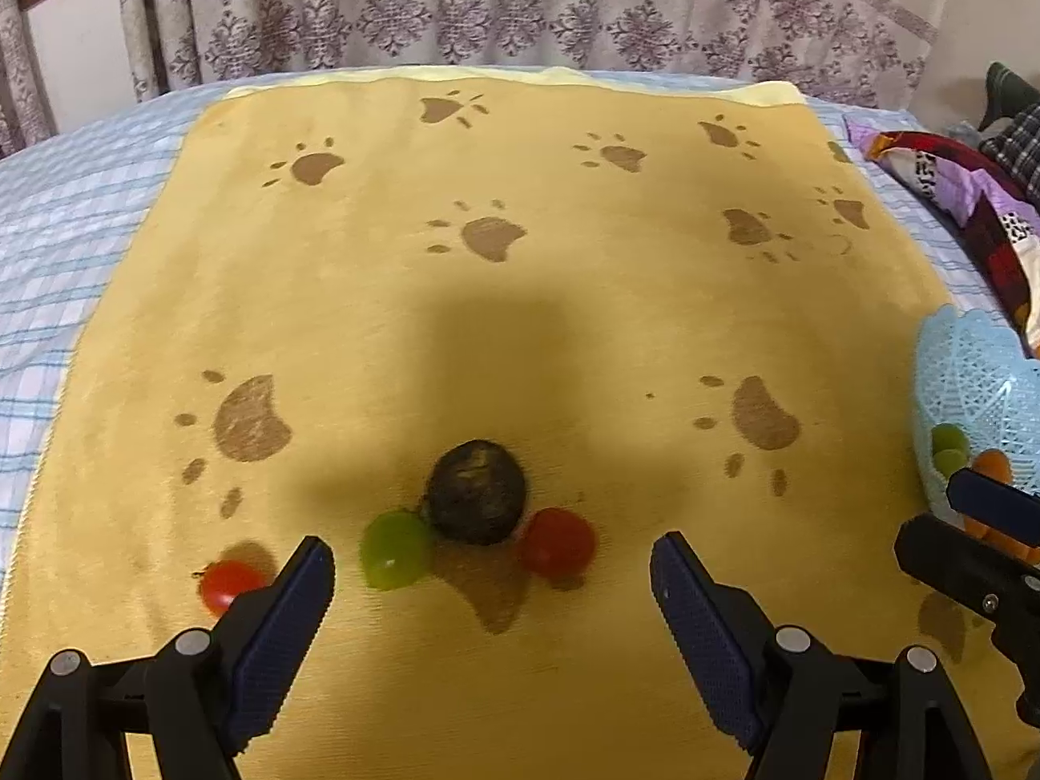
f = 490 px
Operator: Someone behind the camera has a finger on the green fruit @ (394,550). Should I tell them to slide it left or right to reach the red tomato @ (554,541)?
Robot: right
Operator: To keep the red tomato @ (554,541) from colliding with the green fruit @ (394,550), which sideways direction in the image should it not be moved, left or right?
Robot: left
